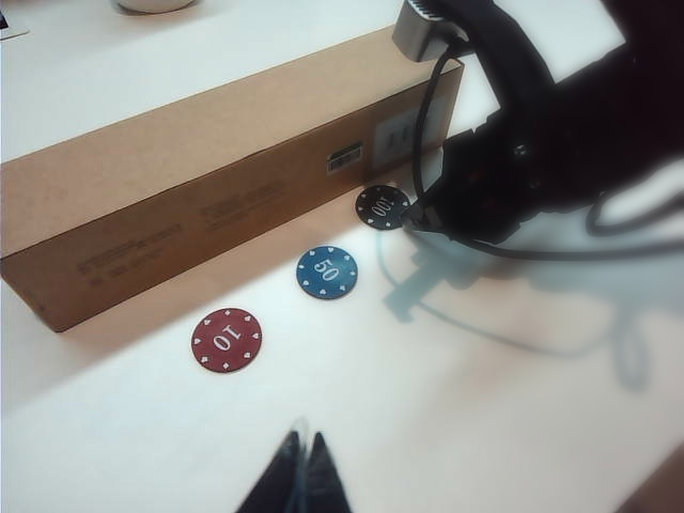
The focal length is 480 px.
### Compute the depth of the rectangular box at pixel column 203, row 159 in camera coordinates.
about 26.2 cm

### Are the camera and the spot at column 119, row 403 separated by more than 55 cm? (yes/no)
no

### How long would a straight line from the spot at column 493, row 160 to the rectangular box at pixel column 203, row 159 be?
about 15.1 cm

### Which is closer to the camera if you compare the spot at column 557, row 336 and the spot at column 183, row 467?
the spot at column 183, row 467

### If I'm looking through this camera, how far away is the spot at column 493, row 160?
about 23.9 cm

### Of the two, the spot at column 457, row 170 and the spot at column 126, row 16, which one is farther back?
the spot at column 126, row 16

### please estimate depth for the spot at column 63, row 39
about 42.6 cm

